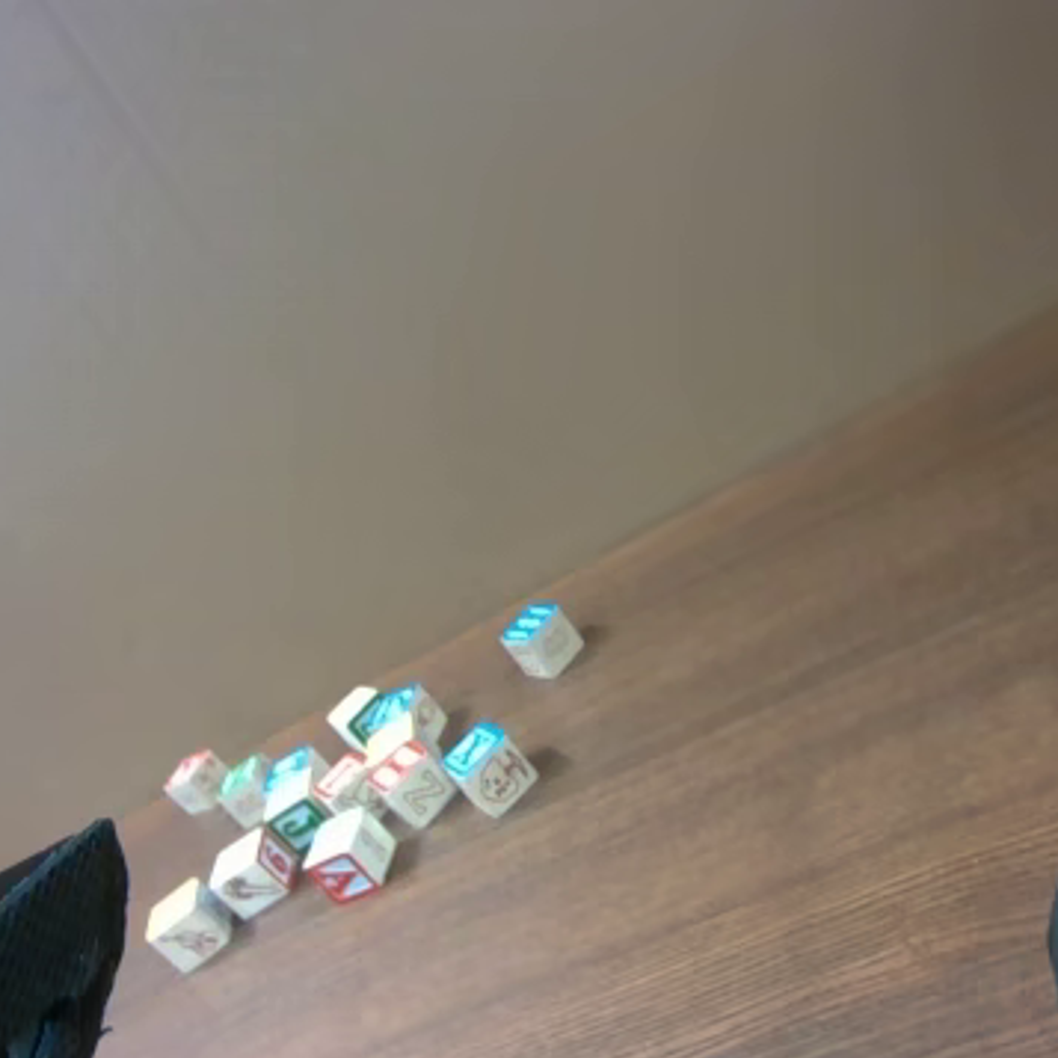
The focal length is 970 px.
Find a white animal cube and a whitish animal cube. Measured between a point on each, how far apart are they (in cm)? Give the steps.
White animal cube: pixel (188, 932), depth: about 50.6 cm
Whitish animal cube: pixel (543, 641), depth: about 54.6 cm
Offset across the image: about 23.9 cm
Depth offset = 54.6 - 50.6 = 4.0 cm
Total distance = sqrt(offset across the image^2 + depth offset^2) = sqrt(23.9^2 + 4.0^2) = 24.2 cm
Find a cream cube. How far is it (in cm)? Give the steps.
Location: (351, 854)
Opposite edges: (320, 886), (381, 826)
Size in pixels = sqrt((381 - 320)^2 + (886 - 826)^2) = 86 px
Physical size: about 4.0 cm
Depth = focal length * physical size / size in pixels = 970 * 4.0 / 86 = 45.1 cm
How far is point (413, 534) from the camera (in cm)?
65.4
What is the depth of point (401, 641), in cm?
69.2
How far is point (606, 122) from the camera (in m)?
0.537
